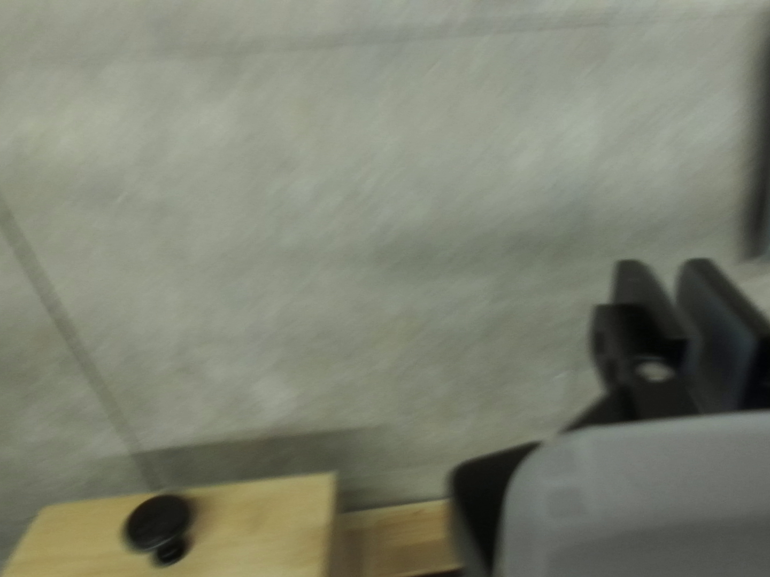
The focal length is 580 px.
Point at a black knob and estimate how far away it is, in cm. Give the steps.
Position in the image: (157, 521)
Edges: (125, 523), (188, 534)
Apparent size = √((188 − 125)² + (534 − 523)²) = 64 px
Actual size ≈ 3.2 cm
Distance from the camera = focal length × actual size / apparent size = 580 × 3.2 / 64 = 29.0 cm
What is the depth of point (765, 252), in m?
0.348
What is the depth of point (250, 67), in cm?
26.6
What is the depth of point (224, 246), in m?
0.323
